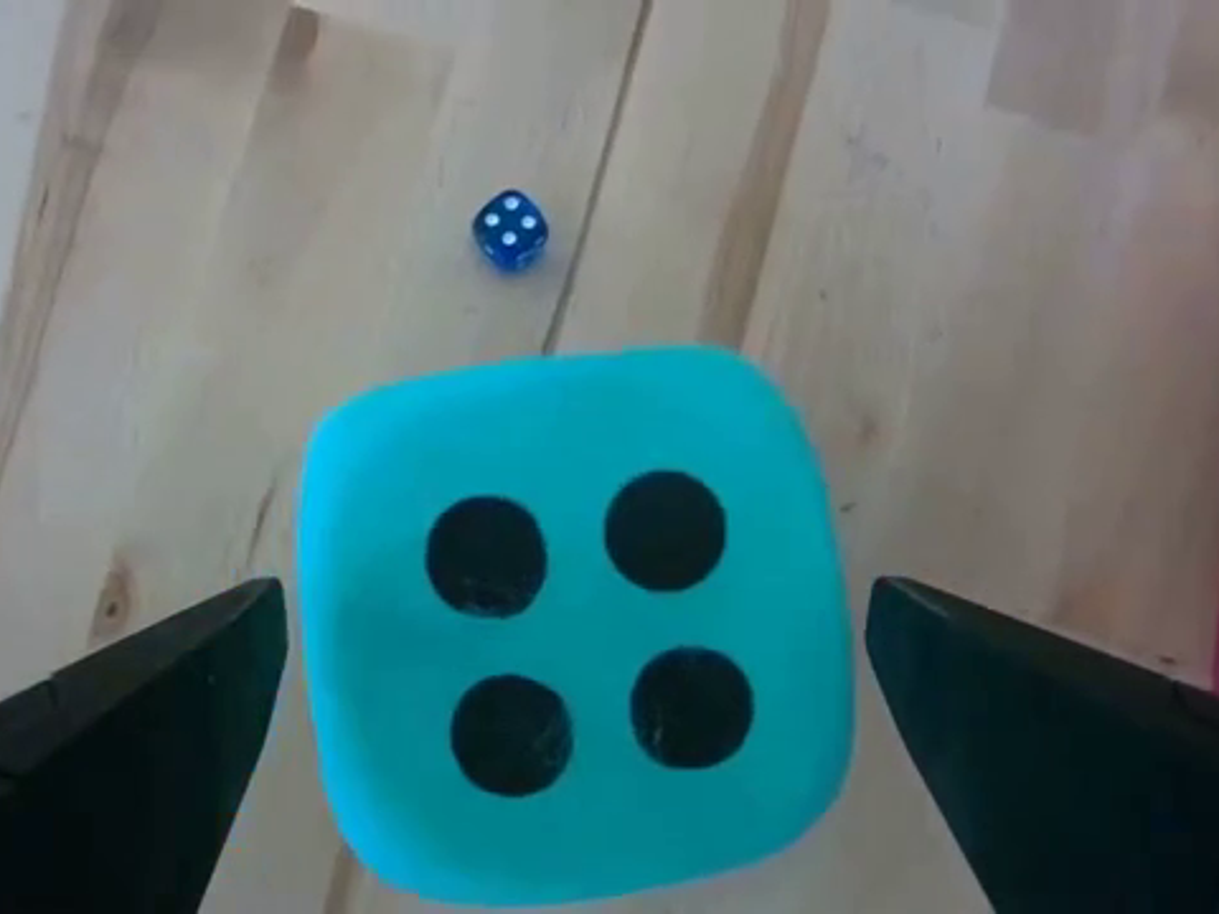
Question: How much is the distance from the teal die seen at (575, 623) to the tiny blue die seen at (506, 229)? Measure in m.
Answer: Just about 0.109 meters.

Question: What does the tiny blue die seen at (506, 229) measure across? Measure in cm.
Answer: 1.6 centimeters

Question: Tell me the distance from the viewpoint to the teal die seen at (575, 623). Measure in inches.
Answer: I'd estimate 4.3 inches.

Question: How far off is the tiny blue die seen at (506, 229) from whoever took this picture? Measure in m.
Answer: Estimated at 0.188 meters.

